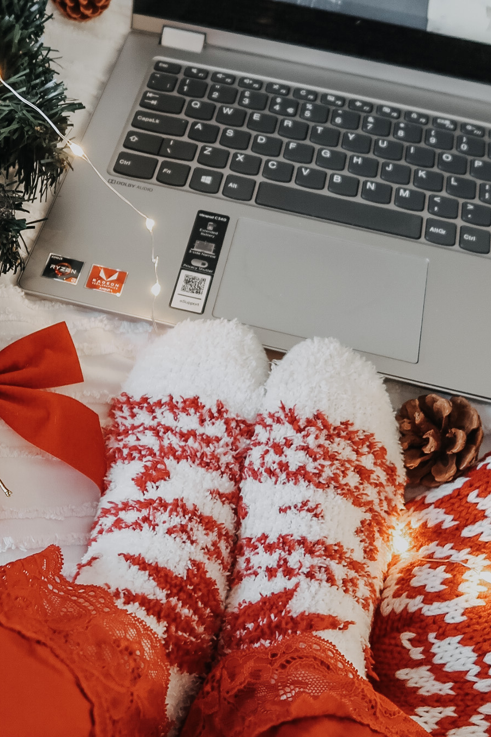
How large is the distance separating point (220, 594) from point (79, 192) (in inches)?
12.4

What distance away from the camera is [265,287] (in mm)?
587

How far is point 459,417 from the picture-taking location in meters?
0.56

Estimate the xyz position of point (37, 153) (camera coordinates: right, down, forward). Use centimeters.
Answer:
(-14, -14, 51)

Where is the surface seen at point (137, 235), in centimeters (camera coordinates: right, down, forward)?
(-8, -10, 58)

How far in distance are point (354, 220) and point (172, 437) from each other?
217 millimetres

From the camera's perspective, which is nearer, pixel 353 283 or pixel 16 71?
pixel 16 71

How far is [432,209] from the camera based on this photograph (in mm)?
628

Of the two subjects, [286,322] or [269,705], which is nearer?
[269,705]

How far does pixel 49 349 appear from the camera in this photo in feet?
1.76

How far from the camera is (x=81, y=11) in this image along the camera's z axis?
68 cm

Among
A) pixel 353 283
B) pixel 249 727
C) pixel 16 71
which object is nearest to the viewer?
pixel 249 727

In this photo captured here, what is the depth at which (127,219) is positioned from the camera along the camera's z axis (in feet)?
1.92

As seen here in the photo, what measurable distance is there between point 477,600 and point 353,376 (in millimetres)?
172

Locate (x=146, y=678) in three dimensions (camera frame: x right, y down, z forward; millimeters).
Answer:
(-54, 167, 425)

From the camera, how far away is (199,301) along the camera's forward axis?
58cm

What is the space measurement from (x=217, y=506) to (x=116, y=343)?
0.47 ft

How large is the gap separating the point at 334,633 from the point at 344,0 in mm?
483

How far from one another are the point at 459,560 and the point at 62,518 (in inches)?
10.9

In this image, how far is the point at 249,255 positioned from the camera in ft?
1.93

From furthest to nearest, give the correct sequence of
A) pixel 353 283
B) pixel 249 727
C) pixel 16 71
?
pixel 353 283
pixel 16 71
pixel 249 727

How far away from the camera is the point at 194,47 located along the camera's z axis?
2.22ft

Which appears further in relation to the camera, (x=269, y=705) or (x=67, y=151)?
(x=67, y=151)
